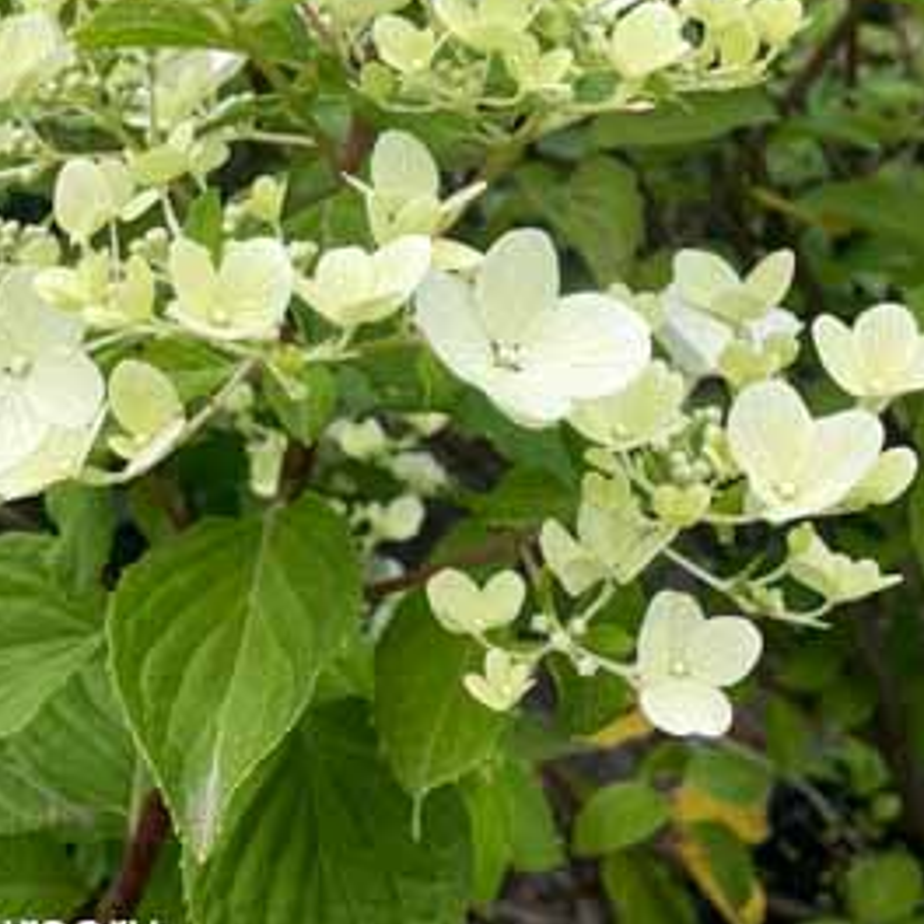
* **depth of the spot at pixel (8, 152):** 0.508 m.
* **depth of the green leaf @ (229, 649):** 0.474 m.
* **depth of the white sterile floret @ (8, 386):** 0.461 m.
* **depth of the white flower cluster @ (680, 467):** 0.473 m.
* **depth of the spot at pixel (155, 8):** 0.475 m.
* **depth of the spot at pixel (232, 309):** 0.450 m.
